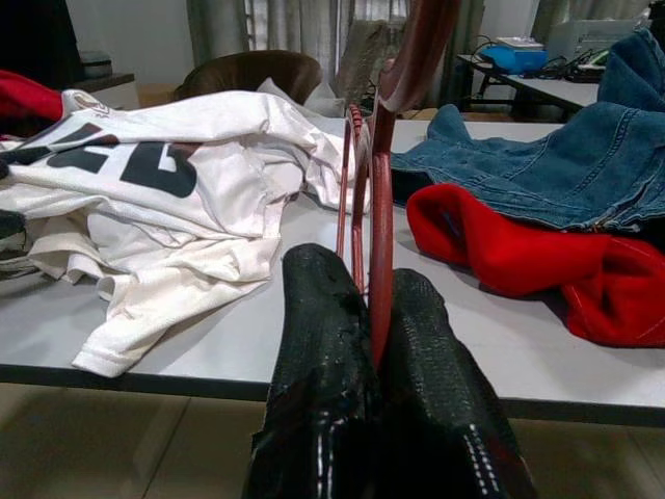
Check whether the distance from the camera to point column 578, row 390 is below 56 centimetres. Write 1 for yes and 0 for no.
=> 1
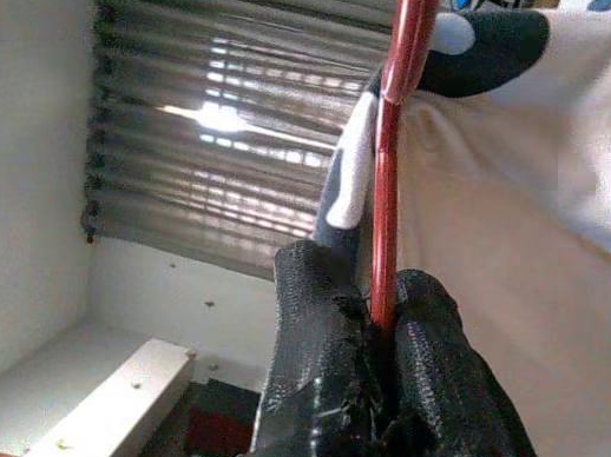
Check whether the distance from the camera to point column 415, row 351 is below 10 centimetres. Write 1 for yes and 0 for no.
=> 1
